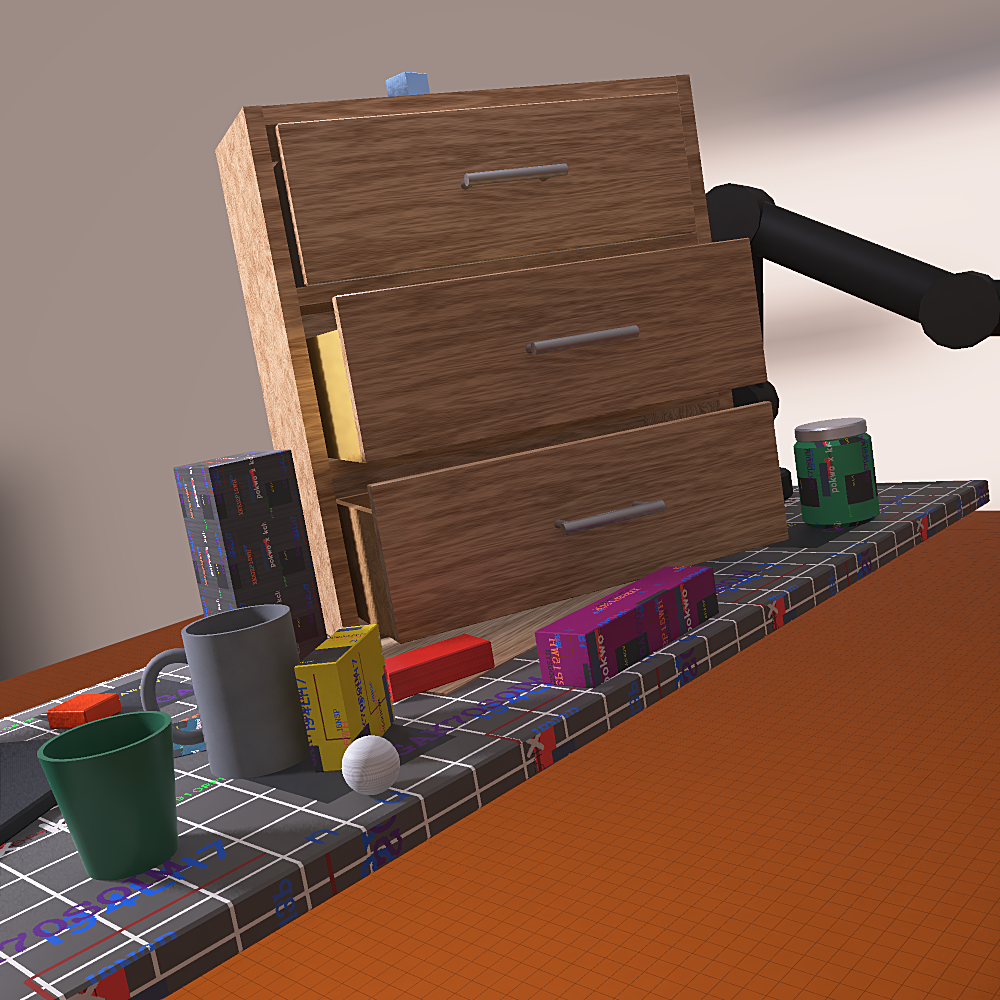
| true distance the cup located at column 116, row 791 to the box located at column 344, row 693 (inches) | 6.3 |
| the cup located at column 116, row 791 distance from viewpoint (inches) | 23.2 |
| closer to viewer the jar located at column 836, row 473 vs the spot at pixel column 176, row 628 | jar located at column 836, row 473 |
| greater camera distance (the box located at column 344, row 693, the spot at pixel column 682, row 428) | spot at pixel column 682, row 428 |
